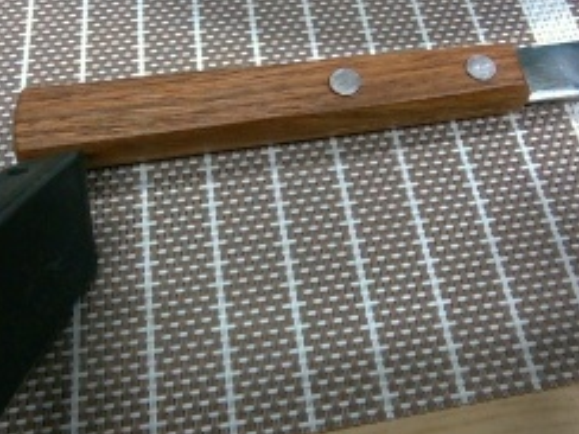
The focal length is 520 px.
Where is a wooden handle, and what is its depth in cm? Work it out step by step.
Location: (155, 117)
Endpoints: (16, 132), (526, 81)
Size in the image = √((526 - 16)² + (132 - 81)²) = 513 px
True size ≈ 9.9 cm
Distance from the camera = focal length · true size / size in the image = 520 · 9.9 / 513 = 10.0 cm
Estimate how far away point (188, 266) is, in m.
0.097
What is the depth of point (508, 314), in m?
0.093
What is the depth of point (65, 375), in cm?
8.9
